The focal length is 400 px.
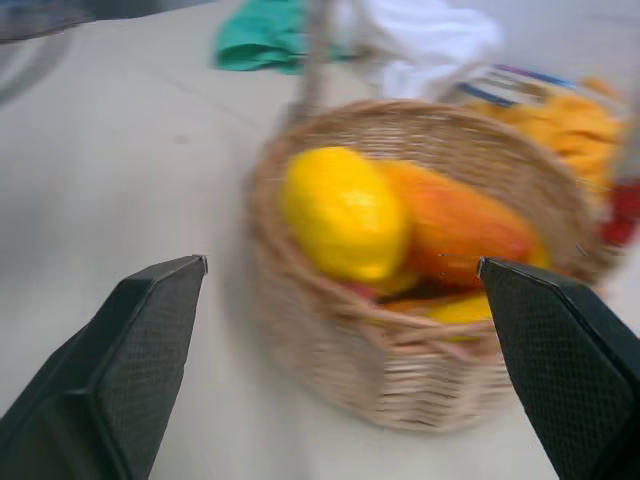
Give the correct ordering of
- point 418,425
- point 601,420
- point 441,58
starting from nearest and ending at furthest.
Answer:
point 601,420, point 418,425, point 441,58

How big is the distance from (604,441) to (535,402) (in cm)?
1.7

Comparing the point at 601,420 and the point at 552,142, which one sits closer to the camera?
the point at 601,420

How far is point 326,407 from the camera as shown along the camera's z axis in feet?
0.730

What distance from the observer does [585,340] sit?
0.206ft

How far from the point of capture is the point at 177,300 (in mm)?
81

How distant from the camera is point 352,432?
0.213m

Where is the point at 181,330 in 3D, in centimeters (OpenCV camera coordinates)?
(-2.8, 2.0, 8.4)

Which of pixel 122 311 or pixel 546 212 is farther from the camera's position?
pixel 546 212

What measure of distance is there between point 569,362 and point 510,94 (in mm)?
569

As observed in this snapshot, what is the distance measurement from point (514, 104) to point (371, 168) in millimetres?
374

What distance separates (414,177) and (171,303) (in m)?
0.170

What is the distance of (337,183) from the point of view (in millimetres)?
190

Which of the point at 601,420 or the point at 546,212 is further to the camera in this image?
the point at 546,212

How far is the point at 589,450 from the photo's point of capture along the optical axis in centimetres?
6.1

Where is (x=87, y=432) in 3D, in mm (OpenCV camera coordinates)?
(-32, 27, 54)

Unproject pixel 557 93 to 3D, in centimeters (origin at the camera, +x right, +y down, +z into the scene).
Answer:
(33.6, -20.1, 53.5)

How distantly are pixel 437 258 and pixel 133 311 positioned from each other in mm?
172

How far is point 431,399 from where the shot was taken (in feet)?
0.601

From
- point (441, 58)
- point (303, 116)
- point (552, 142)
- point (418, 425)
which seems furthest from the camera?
point (441, 58)

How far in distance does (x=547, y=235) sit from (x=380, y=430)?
0.532ft

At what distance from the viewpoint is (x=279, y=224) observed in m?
0.202

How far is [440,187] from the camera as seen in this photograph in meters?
0.216
